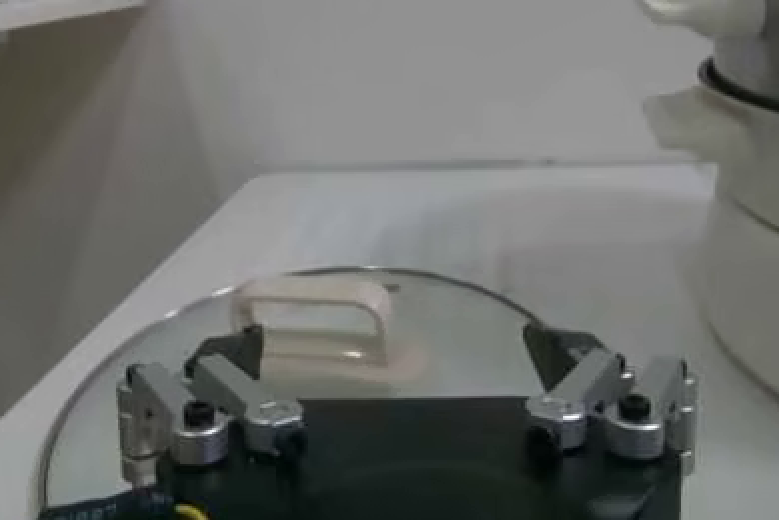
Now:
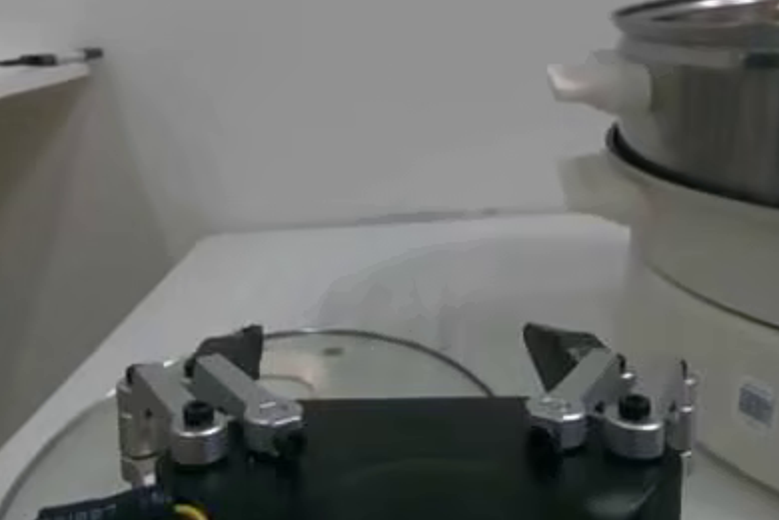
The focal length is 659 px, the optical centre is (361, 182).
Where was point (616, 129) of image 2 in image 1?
[710, 64]
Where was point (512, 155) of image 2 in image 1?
[576, 101]
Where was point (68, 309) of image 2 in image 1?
[118, 240]
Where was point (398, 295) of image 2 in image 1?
[454, 237]
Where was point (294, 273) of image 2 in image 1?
[346, 211]
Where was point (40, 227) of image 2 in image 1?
[93, 157]
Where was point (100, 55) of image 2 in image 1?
out of view
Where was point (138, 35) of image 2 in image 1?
out of view
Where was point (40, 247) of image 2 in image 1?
[92, 177]
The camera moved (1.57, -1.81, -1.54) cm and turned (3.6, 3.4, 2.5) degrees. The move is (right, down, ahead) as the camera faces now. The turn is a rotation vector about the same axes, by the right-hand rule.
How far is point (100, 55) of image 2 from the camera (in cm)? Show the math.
Match in image 1: out of view, so can't triangulate
Estimated depth ≈ 71.2 cm
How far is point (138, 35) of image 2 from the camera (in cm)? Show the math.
Match in image 1: out of view, so can't triangulate
Estimated depth ≈ 70.2 cm
